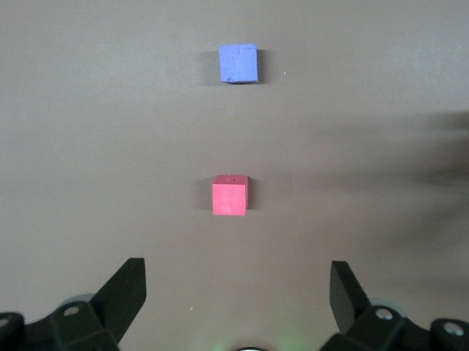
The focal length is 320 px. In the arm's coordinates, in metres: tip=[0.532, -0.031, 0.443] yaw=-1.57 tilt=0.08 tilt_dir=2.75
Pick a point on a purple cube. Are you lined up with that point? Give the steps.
Purple cube: pixel (239, 64)
Going straight down, the gripper lands at: (260, 153)
Gap right in the image ≈ -0.029 m
Gap up in the image ≈ 0.158 m
Image right, in the arm's axes = (cos(yaw), sin(yaw)) = (cos(-1.57), sin(-1.57)) = (0.001, -1.000)
Image up, in the arm's axes = (-sin(yaw), cos(yaw)) = (1.000, 0.001)
Move = gap right · image right + gap up · image up = -0.029 · (0.001, -1.000) + 0.158 · (1.000, 0.001) = (0.158, 0.029) m
Goal = tip + move = (0.532, -0.031) + (0.158, 0.029) = (0.690, -0.002) m
Length of the move = √(0.158² + 0.029²) = 0.161 m
Lined up (within 0.02 m)? 0.161 ≥ 0.02, so no
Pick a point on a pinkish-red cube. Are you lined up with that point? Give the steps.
Pinkish-red cube: pixel (230, 195)
Going straight down, the gripper lands at: (260, 153)
Gap right in the image ≈ -0.055 m
Gap up in the image ≈ -0.068 m
Image right, in the arm's axes = (cos(yaw), sin(yaw)) = (cos(-1.57), sin(-1.57)) = (0.001, -1.000)
Image up, in the arm's axes = (-sin(yaw), cos(yaw)) = (1.000, 0.001)
Move = gap right · image right + gap up · image up = -0.055 · (0.001, -1.000) + (-0.068) · (1.000, 0.001) = (-0.068, 0.055) m
Goal = tip + move = (0.532, -0.031) + (-0.068, 0.055) = (0.464, 0.024) m
Length of the move = √((-0.068)² + 0.055²) = 0.087 m
Lined up (within 0.02 m)? 0.087 ≥ 0.02, so no
